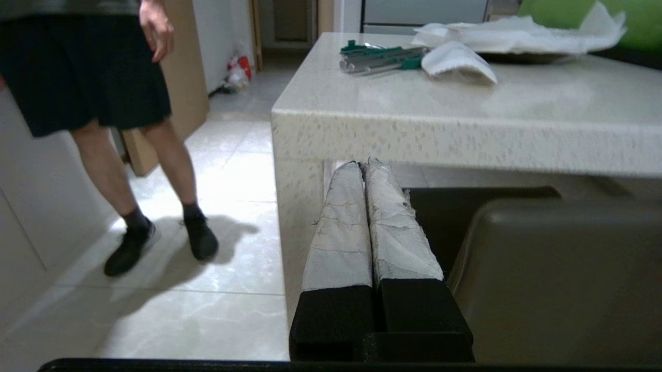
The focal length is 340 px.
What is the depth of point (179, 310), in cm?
111.2
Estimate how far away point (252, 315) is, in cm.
111.0
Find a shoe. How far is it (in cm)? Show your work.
Position in the image: (122, 260)
Edges: (112, 276), (142, 230)
Span in pixels = √((142 − 112)² + (276 − 230)²) = 55 px
Physical span ≈ 20.1 cm
Distance = focal length × physical span ÷ span in pixels = 340 × 20.1 ÷ 55 = 124.3 cm
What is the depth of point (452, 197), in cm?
69.5
